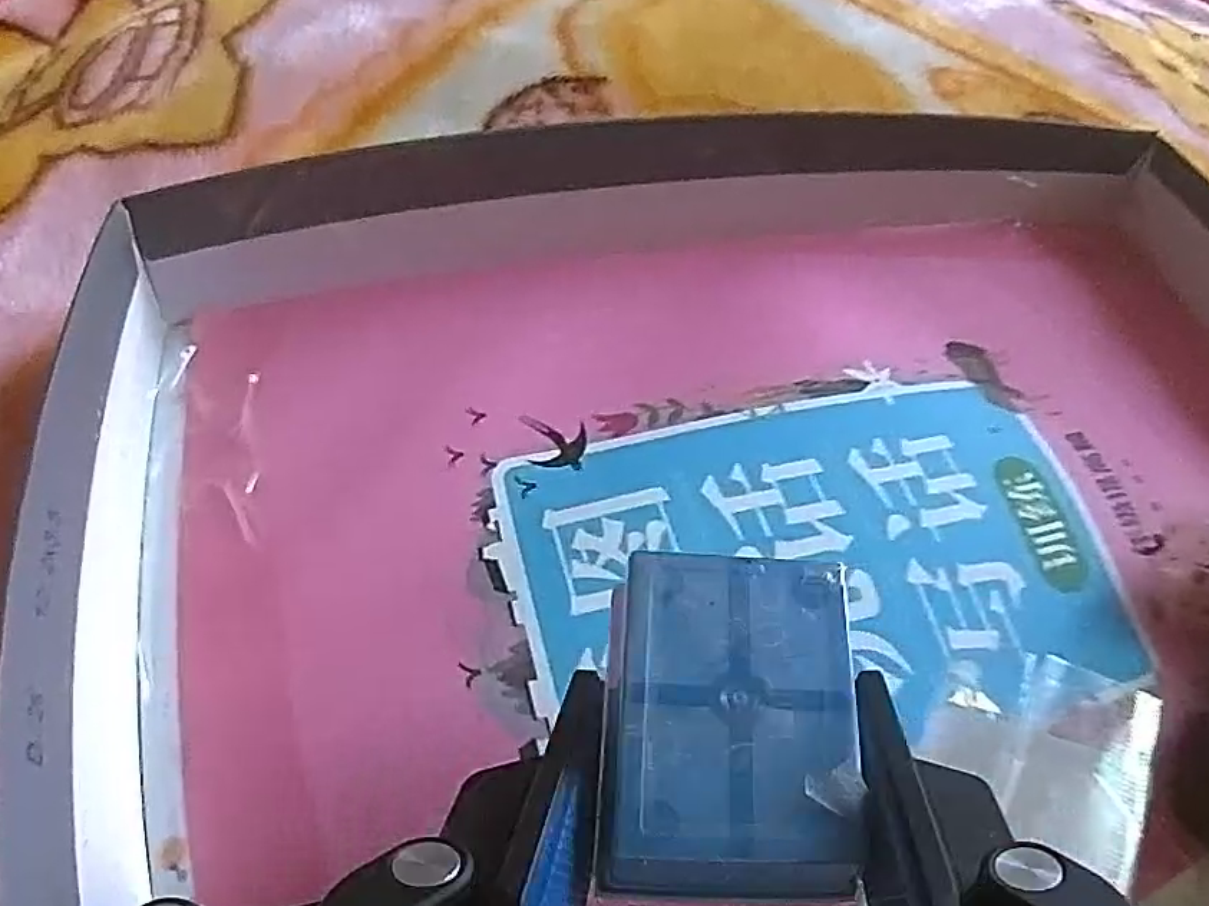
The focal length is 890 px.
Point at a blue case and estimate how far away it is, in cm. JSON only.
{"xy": [732, 724], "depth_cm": 10.0}
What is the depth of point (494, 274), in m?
0.207
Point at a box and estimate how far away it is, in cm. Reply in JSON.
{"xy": [65, 581], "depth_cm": 11.8}
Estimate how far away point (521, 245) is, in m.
0.207
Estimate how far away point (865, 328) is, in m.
0.217
